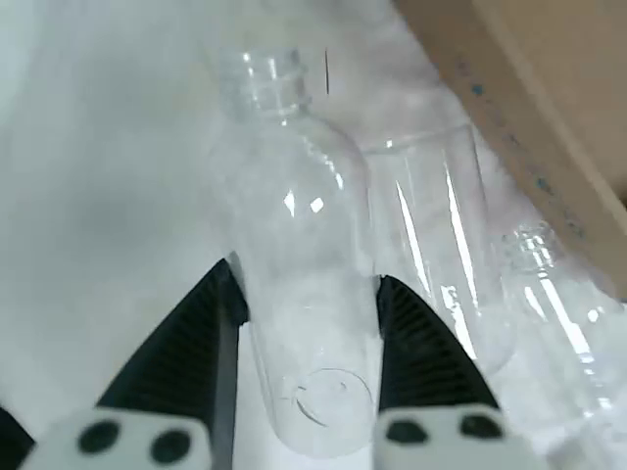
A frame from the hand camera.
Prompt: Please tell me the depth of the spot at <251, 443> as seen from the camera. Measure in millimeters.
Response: 211 millimetres

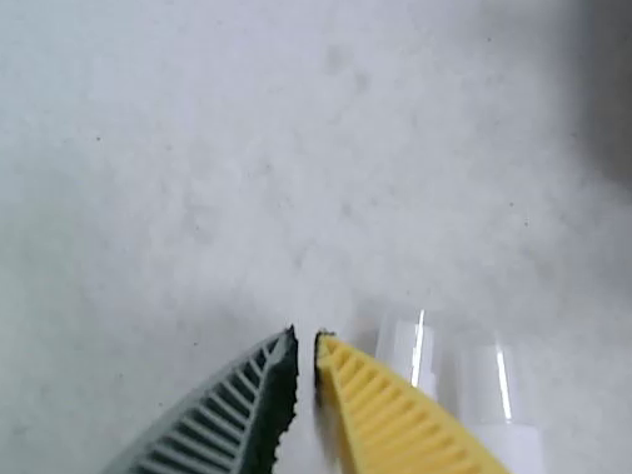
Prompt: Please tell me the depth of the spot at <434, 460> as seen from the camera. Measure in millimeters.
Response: 90 millimetres

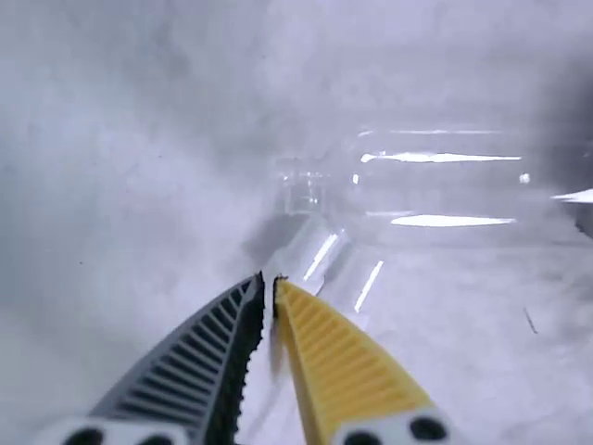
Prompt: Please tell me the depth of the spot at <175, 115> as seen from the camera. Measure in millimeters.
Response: 153 millimetres

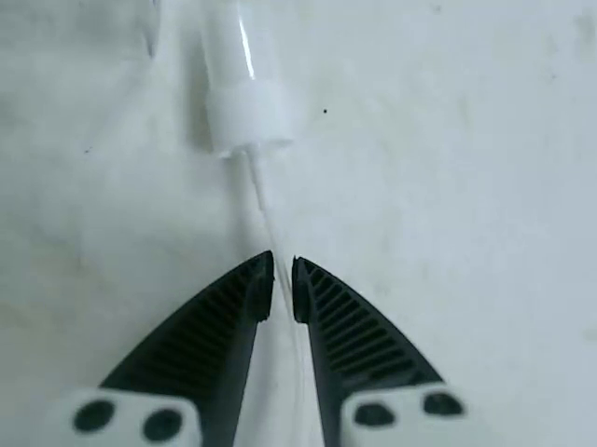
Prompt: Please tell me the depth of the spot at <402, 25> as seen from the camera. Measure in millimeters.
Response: 153 millimetres

